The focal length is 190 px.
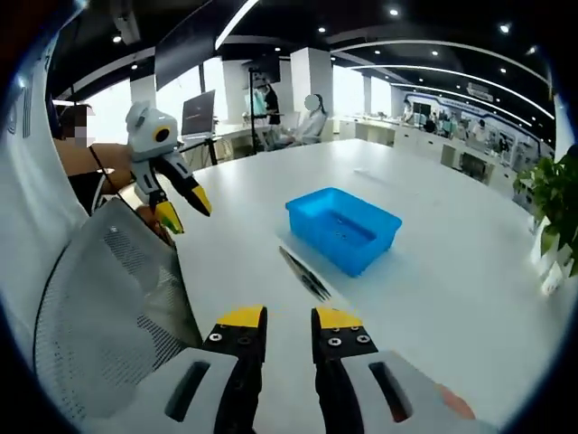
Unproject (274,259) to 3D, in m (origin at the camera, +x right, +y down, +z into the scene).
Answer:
(-0.026, 0.060, 0.291)

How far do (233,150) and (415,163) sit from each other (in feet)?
8.81

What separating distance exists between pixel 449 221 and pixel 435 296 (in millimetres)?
247

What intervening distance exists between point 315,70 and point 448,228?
4.52 metres

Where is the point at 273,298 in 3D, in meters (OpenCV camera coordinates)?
(-0.023, 0.100, 0.231)

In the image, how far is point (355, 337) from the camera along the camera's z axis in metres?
0.07

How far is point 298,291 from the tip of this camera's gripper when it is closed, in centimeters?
11.9

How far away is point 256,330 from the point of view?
0.251 ft

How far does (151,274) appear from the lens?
236mm

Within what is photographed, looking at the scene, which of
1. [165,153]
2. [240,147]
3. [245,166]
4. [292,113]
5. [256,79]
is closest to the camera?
[165,153]

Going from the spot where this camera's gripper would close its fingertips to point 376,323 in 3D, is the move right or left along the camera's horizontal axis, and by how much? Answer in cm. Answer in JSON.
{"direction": "right", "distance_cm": 9.7}

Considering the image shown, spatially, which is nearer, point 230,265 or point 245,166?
point 230,265

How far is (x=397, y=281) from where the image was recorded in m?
0.24

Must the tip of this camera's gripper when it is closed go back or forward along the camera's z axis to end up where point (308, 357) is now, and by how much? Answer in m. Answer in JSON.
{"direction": "forward", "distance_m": 0.038}

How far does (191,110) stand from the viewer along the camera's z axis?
82.1 cm

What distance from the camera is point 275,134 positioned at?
7.980 feet

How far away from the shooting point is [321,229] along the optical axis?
10.74 inches

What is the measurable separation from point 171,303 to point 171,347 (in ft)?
0.26

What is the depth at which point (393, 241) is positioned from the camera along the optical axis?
0.31 meters

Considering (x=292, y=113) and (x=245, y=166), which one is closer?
(x=245, y=166)

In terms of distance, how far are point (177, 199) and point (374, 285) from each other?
1.828 ft

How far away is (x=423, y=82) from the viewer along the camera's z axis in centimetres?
366.9

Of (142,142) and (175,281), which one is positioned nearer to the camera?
(142,142)

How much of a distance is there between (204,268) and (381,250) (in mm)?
280

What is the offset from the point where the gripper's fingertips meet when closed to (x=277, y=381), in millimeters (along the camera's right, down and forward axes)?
(-17, 97, 15)

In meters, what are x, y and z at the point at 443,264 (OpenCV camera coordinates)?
(0.263, 0.074, 0.245)

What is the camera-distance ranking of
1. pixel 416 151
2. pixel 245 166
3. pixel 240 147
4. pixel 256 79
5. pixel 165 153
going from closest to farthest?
pixel 165 153 < pixel 245 166 < pixel 256 79 < pixel 416 151 < pixel 240 147
